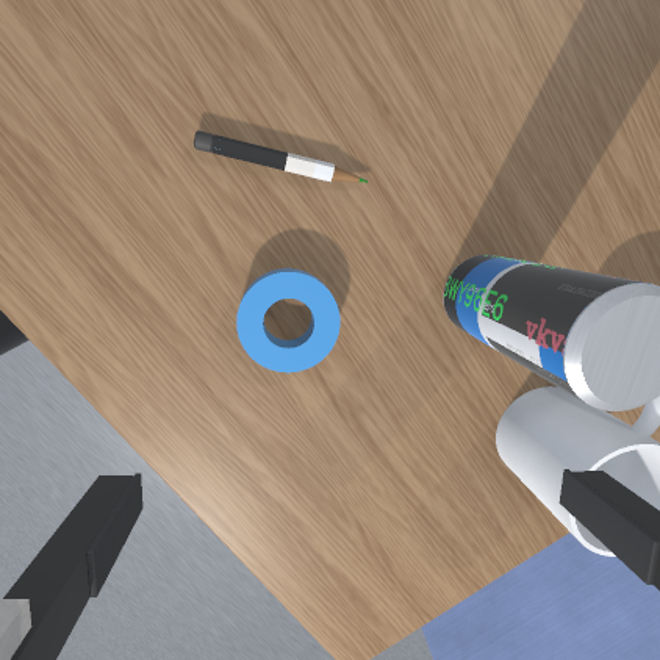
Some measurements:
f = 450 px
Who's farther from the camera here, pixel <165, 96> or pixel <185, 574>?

pixel <185, 574>

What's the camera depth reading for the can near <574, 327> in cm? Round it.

18

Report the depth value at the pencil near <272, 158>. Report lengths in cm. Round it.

26

